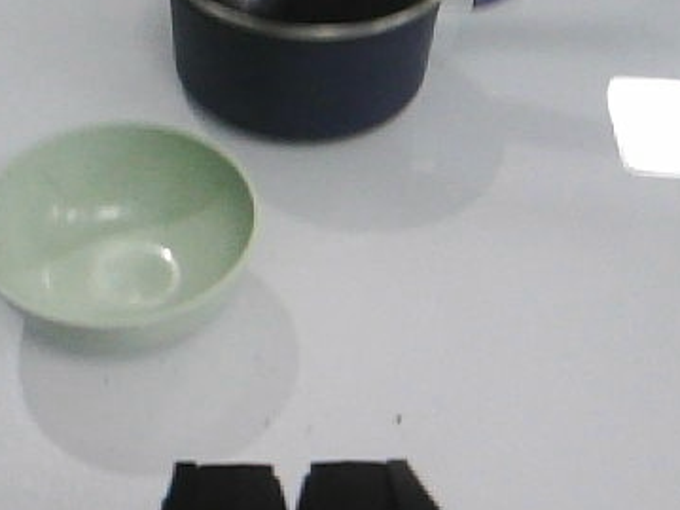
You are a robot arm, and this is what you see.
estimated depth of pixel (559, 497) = 42.9 centimeters
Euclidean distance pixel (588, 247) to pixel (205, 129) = 23.5 centimeters
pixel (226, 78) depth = 53.6 centimeters
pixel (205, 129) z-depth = 57.0 centimeters
